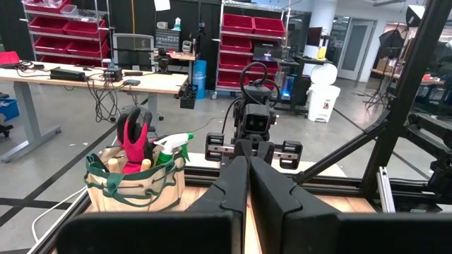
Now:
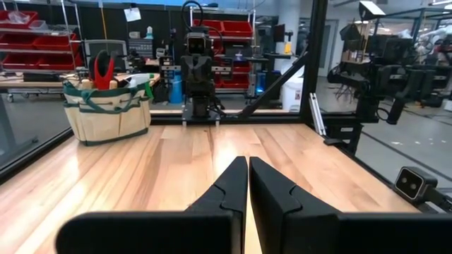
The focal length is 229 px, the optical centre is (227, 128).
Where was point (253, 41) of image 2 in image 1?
[284, 41]
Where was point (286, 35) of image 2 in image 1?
[321, 39]
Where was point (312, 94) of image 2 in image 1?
[382, 168]
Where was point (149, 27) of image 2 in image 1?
[177, 19]
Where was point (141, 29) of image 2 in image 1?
[169, 20]
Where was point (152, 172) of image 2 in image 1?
out of view
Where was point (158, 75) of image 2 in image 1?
[185, 77]
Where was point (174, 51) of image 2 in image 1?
[201, 46]
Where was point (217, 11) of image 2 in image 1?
[250, 7]
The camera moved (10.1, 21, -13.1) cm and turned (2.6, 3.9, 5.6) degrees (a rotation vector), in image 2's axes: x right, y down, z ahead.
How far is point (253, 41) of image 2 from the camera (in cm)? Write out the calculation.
Same point in image 1: (284, 41)
Lens distortion: small
Corrected for the turn = (284, 41) rotated by (-2.6, -3.9, -5.6) degrees = (259, 50)
Parallax in y = 50 - 41 = 9 px, too small to triangulate
Depth by eye ≈ 434.9 cm
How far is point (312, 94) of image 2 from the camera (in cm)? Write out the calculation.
Same point in image 1: (382, 168)
Lens distortion: small
Corrected for the turn = (382, 168) rotated by (-2.6, -3.9, -5.6) degrees = (365, 163)
Parallax in y = 163 - 94 = 69 px
Pixels from centre = 163 - 128 = 35 px
Depth = (focal length * move down - pixels from centre * move ahead) / parallax = (229 * 21 - 35 * (-13.1)) / 69 = (4809 - (-458.5)) / 69 = 5267.5 / 69 = 76.3 cm
